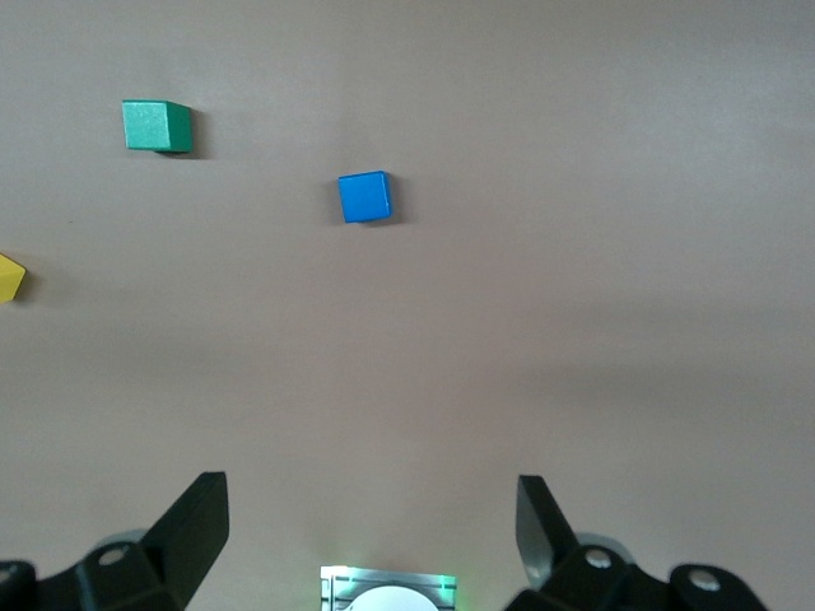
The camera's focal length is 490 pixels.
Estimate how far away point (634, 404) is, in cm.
62.3
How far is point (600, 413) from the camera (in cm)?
62.8
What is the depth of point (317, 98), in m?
0.548
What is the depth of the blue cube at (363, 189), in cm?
51.0
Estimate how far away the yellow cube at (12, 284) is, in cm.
60.9
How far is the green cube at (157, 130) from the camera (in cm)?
50.0
